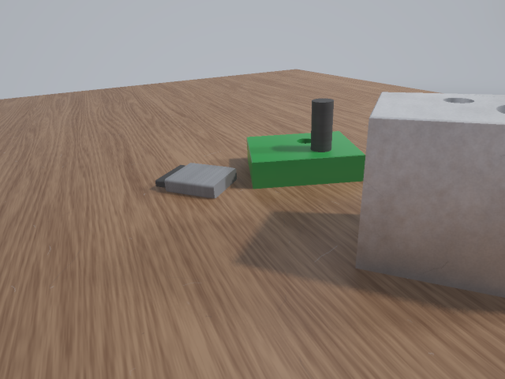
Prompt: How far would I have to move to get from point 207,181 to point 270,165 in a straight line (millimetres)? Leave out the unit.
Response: 42

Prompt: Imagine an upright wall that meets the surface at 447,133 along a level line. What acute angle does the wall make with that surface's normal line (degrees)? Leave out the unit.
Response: 90

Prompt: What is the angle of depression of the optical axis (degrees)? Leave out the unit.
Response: 25

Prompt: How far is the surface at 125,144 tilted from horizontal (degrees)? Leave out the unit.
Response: 0

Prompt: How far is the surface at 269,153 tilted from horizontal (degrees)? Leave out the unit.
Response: 0

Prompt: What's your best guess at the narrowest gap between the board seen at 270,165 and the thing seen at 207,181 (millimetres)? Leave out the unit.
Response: 10

